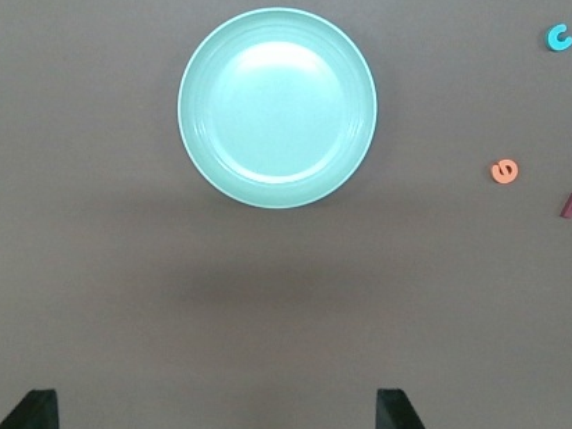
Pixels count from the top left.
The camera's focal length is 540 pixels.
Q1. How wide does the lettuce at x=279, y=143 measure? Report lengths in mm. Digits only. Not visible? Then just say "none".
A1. none

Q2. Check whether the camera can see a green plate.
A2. Yes

